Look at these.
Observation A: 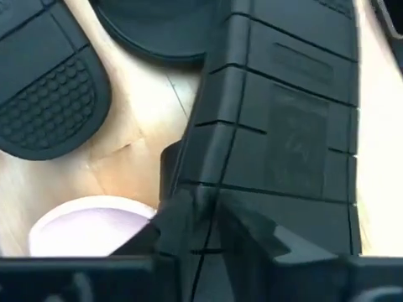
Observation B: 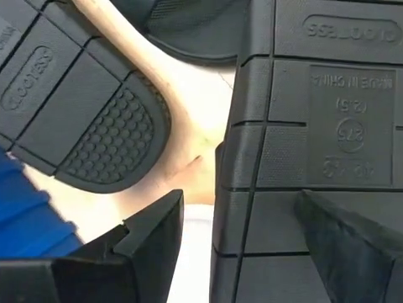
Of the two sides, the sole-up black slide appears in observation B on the left.
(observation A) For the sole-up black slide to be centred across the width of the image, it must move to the right.
